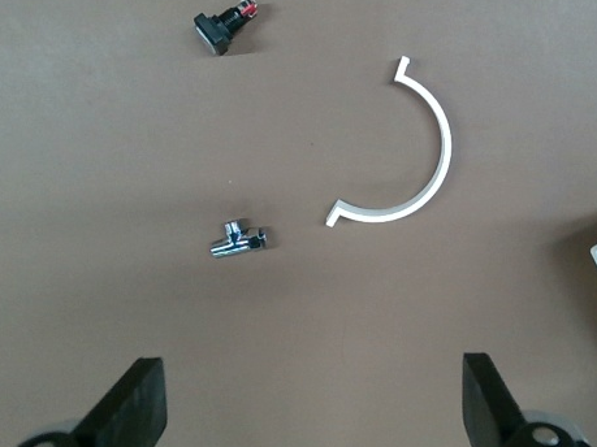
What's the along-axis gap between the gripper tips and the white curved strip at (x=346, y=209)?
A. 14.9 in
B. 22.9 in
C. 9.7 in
A

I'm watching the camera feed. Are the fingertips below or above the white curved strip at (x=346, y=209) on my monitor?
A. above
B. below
B

